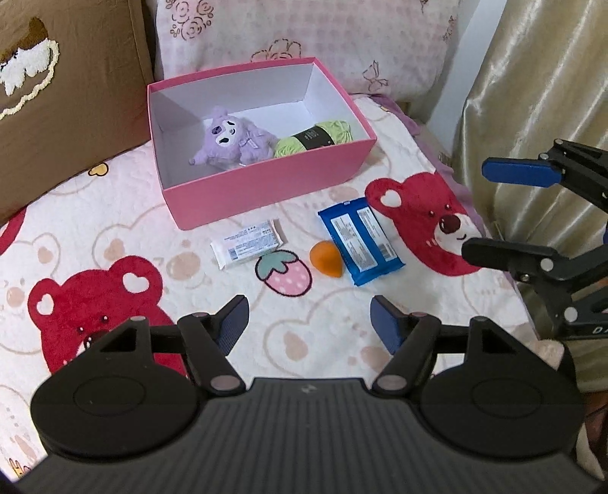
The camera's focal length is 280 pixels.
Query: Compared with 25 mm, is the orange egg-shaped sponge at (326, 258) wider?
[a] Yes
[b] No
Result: a
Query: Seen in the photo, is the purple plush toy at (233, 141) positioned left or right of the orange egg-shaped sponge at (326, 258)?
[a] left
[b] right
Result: a
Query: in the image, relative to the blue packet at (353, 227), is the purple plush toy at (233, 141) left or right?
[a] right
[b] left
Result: b
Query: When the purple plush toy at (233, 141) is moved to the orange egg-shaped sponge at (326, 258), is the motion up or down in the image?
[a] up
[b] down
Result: b
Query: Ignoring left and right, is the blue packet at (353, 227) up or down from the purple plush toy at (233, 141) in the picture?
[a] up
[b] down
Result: b
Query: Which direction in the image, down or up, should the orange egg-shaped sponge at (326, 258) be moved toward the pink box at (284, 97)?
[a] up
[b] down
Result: a
